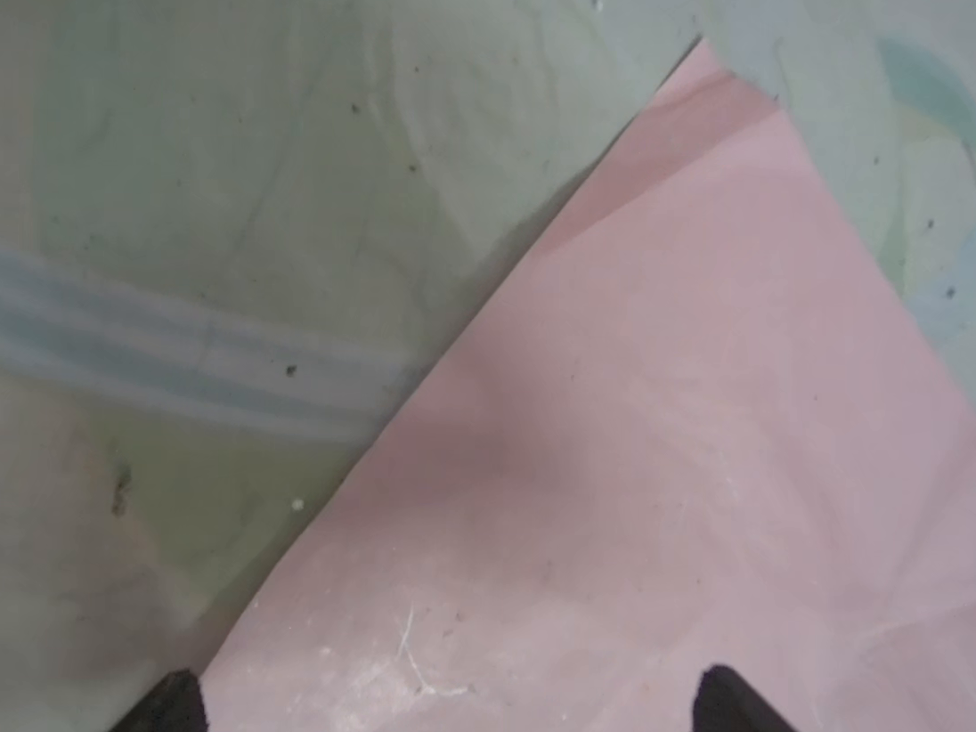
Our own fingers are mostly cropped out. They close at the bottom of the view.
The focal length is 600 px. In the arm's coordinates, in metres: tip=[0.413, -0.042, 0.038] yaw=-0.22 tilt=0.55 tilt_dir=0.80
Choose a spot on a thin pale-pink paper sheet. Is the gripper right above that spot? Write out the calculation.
Thin pale-pink paper sheet: pixel (691, 468)
Going straight down, the gripper lands at: (406, 637)
Gap right in the image: about 0.068 m
Gap up in the image: about 0.029 m
Image right, in the arm's axes = (cos(yaw), sin(yaw)) = (cos(-0.22), sin(-0.22)) = (0.976, -0.218)
Image up, in the arm's axes = (-sin(yaw), cos(yaw)) = (0.218, 0.976)
Move = gap right * image right + gap up * image up = 0.068 * (0.976, -0.218) + 0.029 * (0.218, 0.976) = (0.073, 0.013) m
Target = tip + move = (0.413, -0.042) + (0.073, 0.013) = (0.486, -0.029) m
Distance to move = sqrt(0.073^2 + 0.013^2) = 0.074 m
Lined up (within 0.02 m)? 0.074 >= 0.02, so no
